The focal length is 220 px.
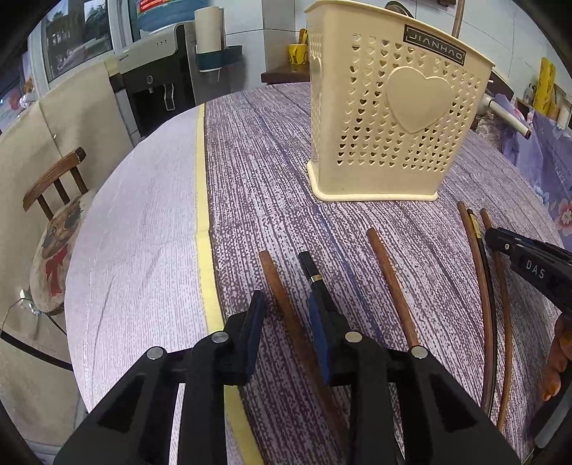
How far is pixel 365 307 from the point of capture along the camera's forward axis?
0.12m

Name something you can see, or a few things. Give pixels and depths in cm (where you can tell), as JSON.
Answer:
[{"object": "gold band", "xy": [316, 278]}, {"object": "brown wooden chopstick", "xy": [282, 304], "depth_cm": 12.8}, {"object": "cream perforated utensil holder", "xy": [389, 118], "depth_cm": 11.9}]

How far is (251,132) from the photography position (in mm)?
265

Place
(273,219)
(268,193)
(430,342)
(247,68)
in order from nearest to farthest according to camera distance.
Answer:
1. (430,342)
2. (273,219)
3. (268,193)
4. (247,68)

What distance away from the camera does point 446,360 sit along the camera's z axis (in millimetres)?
97

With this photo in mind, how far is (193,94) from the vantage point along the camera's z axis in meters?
0.55

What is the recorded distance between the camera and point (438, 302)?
0.12 m

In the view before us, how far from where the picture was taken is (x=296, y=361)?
0.11 meters

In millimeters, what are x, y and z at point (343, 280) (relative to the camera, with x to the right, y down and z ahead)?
(37, 26, 137)

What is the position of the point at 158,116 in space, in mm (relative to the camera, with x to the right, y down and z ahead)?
(-484, -470, 628)

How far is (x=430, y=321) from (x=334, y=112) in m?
0.15

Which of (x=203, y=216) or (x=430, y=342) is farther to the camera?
(x=203, y=216)

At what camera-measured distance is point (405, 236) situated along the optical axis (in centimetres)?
15.7

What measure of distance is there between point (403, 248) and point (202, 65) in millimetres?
727

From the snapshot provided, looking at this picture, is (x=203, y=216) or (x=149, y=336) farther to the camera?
(x=203, y=216)

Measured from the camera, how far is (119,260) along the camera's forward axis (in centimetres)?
14.7

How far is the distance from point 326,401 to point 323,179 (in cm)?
15.5

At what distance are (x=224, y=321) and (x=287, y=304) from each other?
0.130ft
